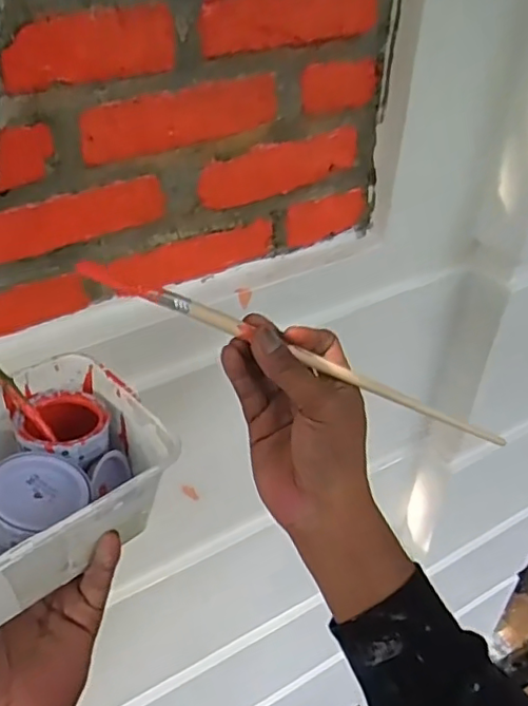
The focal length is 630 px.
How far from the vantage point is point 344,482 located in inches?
15.26

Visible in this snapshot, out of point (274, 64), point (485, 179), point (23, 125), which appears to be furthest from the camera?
point (485, 179)

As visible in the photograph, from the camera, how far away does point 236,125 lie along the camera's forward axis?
0.498 meters

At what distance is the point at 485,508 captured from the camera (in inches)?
50.75

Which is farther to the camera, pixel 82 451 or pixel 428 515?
pixel 428 515

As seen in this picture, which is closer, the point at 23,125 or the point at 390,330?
the point at 23,125

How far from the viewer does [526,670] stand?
1492mm

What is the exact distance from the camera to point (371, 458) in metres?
0.911

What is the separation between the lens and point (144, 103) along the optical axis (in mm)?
452

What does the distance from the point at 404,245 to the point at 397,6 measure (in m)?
0.242

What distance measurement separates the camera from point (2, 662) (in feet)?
1.133

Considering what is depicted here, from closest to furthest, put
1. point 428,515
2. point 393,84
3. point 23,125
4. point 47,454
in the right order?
point 47,454 < point 23,125 < point 393,84 < point 428,515

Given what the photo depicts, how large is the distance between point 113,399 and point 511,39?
18.14 inches

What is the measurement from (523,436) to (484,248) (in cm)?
63.5

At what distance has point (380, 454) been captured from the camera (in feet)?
2.966

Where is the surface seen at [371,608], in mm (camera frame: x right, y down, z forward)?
(66, 155, 375)

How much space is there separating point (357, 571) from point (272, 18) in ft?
1.257

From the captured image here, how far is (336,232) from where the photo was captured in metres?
0.615

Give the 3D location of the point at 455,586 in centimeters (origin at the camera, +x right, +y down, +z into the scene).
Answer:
(43.2, 52.5, 138.9)

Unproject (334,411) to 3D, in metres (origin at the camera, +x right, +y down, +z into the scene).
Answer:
(0.044, 0.036, 0.391)

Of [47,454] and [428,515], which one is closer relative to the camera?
[47,454]

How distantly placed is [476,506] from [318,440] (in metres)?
1.035

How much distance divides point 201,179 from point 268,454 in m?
0.229
